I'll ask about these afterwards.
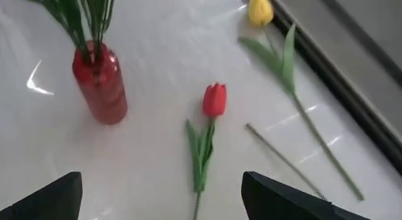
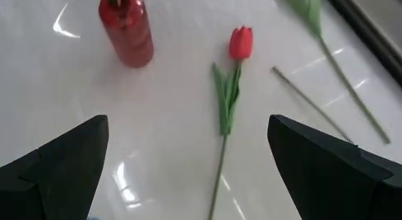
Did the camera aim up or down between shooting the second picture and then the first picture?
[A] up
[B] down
A
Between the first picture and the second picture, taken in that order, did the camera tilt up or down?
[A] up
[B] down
B
